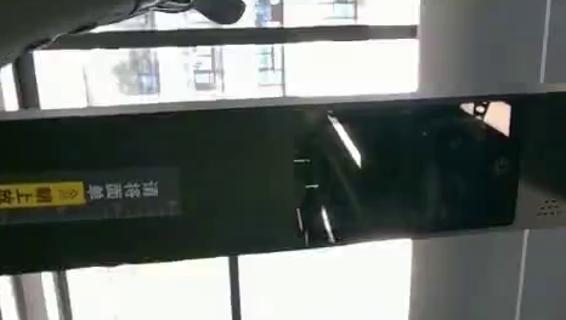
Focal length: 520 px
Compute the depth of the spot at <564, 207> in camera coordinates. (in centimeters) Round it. Estimated at 53 centimeters.
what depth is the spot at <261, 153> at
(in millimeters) Looks like 484 millimeters.
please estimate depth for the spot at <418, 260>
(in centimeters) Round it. The camera is 253 centimeters from the spot at <418, 260>.
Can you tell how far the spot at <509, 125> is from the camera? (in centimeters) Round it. Approximately 50 centimeters.
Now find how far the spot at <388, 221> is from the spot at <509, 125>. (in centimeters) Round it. approx 15 centimeters
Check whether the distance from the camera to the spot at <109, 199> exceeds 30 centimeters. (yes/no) yes
